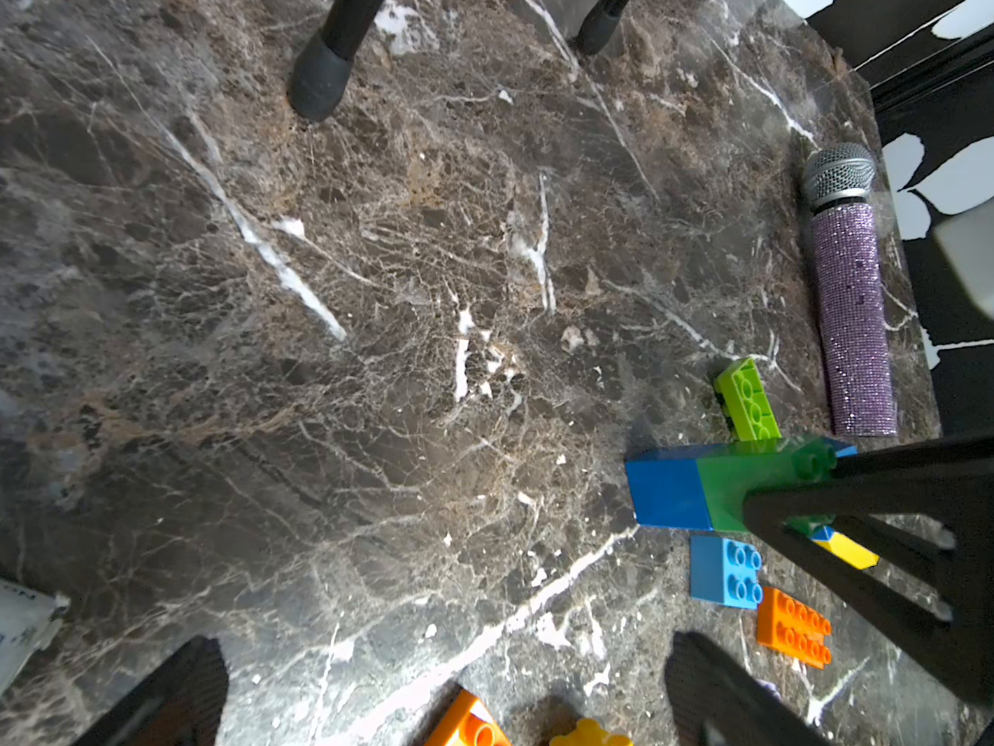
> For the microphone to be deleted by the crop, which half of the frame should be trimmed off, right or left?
right
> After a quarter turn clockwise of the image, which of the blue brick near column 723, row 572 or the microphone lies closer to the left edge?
the blue brick
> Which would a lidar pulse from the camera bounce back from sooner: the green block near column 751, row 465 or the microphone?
the green block
